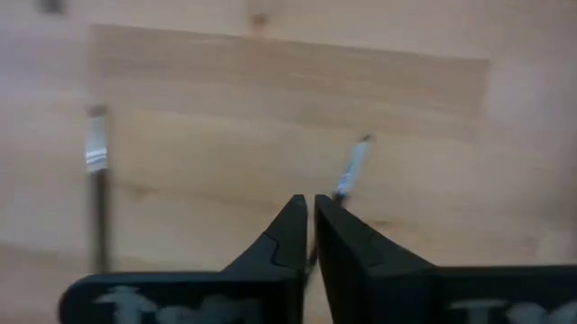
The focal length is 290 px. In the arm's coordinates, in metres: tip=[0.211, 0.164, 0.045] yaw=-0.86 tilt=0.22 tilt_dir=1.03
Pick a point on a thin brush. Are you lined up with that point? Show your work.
Thin brush: pixel (351, 171)
Where the gripper would land: (312, 178)
Offset right in the image ≈ 0.021 m
Offset up in the image ≈ 0.004 m
Image right, in the arm's axes = (cos(yaw), sin(yaw)) = (cos(-0.86), sin(-0.86)) = (0.652, -0.758)
Image up, in the arm's axes = (-sin(yaw), cos(yaw)) = (0.758, 0.652)
Move = offset right × image right + offset up × image up = 0.021 × (0.652, -0.758) + 0.004 × (0.758, 0.652) = (0.017, -0.013) m
Goal = tip + move = (0.211, 0.164) + (0.017, -0.013) = (0.228, 0.151) m
Length of the move = √(0.017² + (-0.013)²) = 0.021 m
Lined up (within 0.02 m)? 0.021 ≥ 0.02, so no
